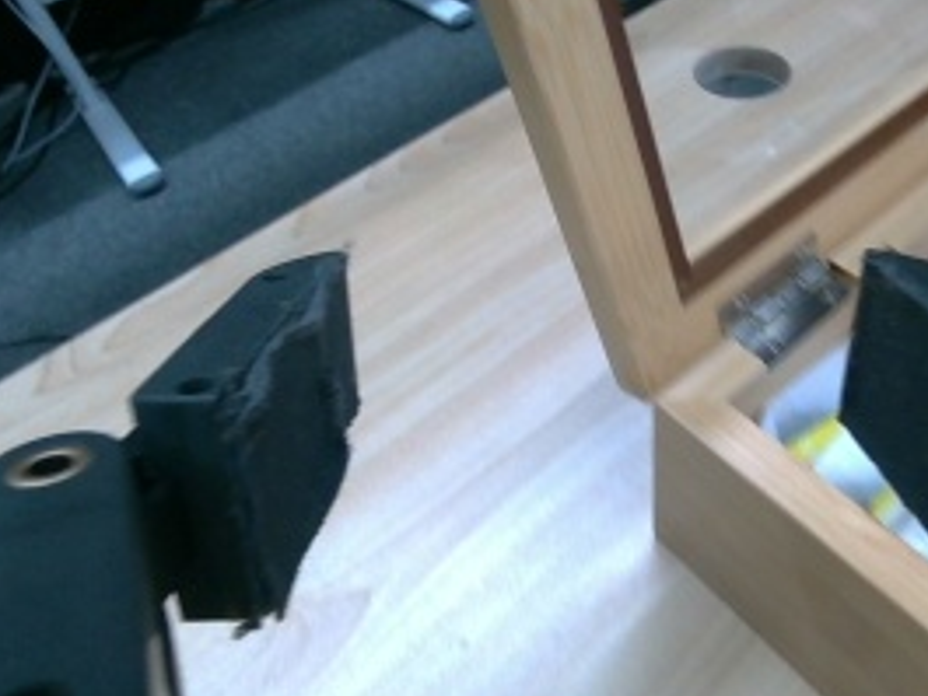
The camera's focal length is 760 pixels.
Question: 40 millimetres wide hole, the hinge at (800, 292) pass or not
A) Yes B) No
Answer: A

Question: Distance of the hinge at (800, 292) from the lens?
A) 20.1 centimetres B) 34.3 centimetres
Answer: A

